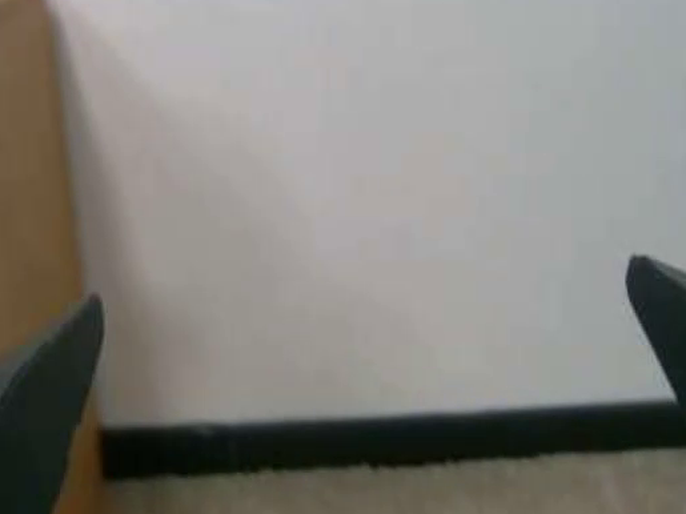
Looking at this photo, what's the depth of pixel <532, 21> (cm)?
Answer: Looks like 64.9 cm.
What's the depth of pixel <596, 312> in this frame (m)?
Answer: 0.750 m.
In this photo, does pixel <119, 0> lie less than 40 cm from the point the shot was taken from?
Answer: No.
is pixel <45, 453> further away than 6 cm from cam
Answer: Yes.
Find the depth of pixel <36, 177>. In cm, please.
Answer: Roughly 58.4 cm from the viewpoint.
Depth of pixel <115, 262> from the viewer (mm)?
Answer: Its depth is about 700 mm.
